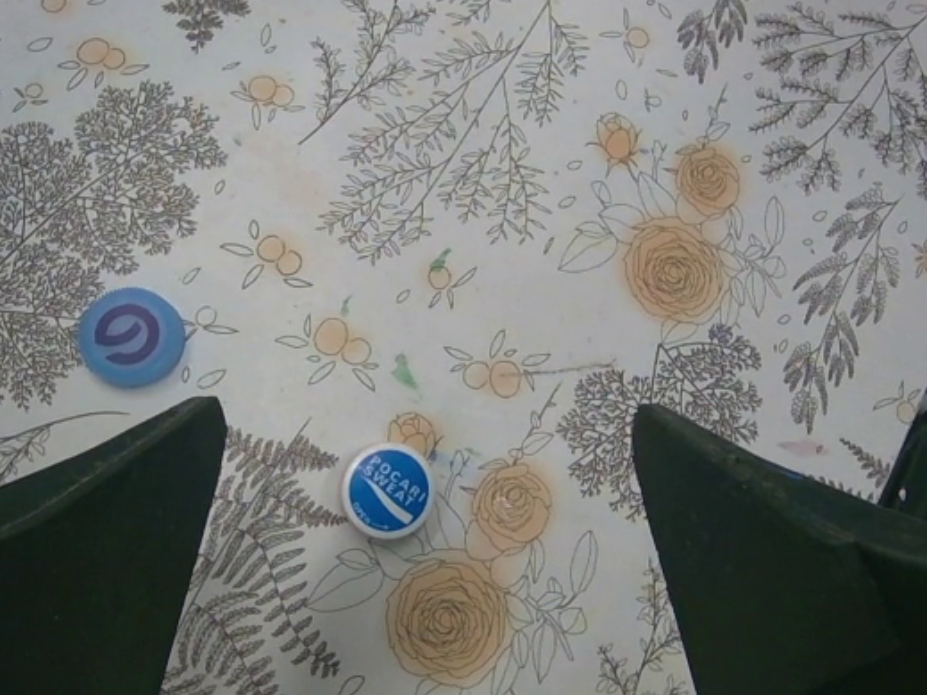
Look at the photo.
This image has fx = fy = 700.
Input: the blue cap at <131, 334>, width
Output: 3.1 cm.
Input: How far back from the lens is the blue cap at <131, 334>?
Output: 21.8 cm.
